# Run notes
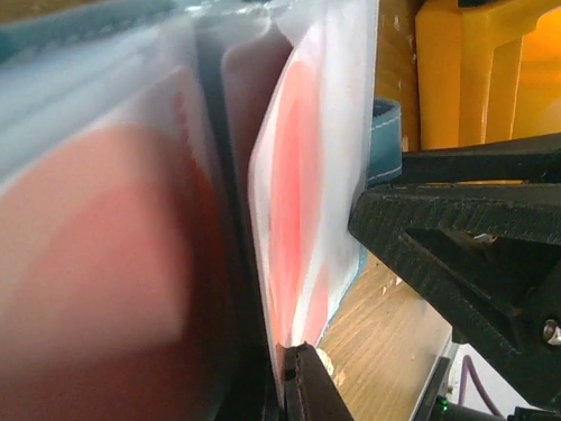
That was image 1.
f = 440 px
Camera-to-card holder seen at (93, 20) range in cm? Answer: 5.7
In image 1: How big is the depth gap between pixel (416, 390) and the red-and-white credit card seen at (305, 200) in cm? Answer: 25.2
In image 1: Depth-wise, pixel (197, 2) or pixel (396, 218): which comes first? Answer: pixel (197, 2)
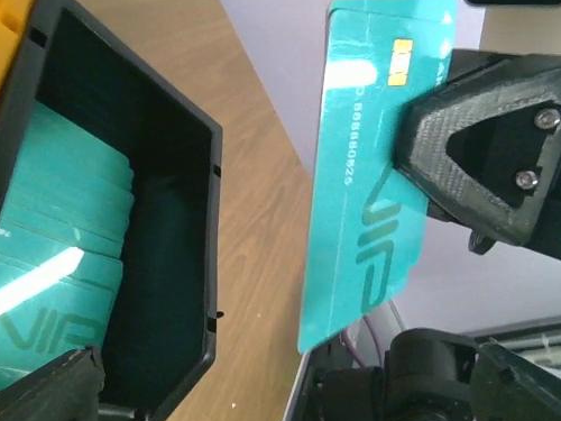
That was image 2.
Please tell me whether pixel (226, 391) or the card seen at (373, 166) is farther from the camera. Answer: pixel (226, 391)
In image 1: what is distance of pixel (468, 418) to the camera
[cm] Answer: 37.7
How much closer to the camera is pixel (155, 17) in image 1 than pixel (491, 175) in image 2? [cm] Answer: 9.0
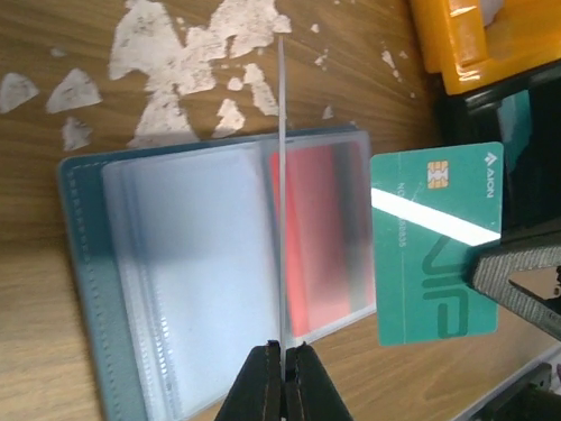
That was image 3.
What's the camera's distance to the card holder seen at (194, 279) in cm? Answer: 16.0
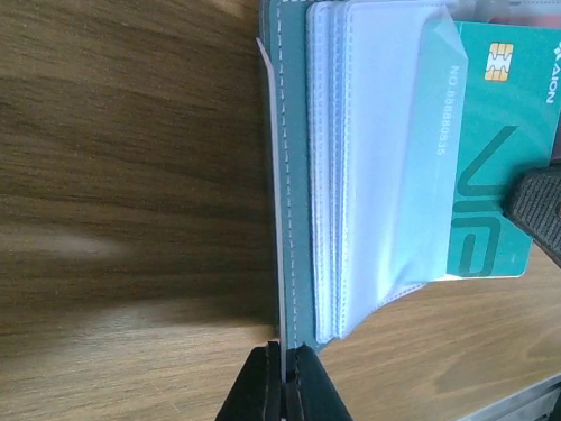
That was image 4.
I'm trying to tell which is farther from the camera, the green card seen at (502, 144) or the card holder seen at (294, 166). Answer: green card
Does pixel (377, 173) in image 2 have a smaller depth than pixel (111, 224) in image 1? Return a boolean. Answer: False
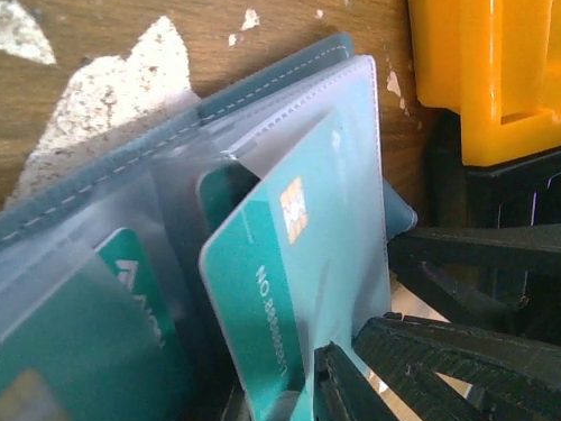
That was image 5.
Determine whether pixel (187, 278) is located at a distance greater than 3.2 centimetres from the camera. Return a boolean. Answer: True
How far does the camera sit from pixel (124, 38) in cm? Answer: 6.7
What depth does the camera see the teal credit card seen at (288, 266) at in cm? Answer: 8.2
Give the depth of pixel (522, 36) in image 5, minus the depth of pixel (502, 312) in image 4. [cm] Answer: -11.6
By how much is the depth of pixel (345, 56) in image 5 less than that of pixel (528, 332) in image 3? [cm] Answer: 37.7
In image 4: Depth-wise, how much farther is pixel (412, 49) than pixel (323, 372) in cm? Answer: 4.0
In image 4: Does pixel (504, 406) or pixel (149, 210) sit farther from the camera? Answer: pixel (504, 406)
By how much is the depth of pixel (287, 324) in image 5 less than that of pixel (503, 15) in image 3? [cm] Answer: 26.1
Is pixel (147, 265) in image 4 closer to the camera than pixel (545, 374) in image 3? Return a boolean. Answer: True
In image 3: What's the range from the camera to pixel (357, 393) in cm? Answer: 25.6
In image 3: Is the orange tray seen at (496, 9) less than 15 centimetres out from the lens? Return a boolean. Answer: False
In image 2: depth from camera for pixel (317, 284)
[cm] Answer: 11.1
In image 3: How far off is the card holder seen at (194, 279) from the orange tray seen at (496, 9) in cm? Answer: 32.6
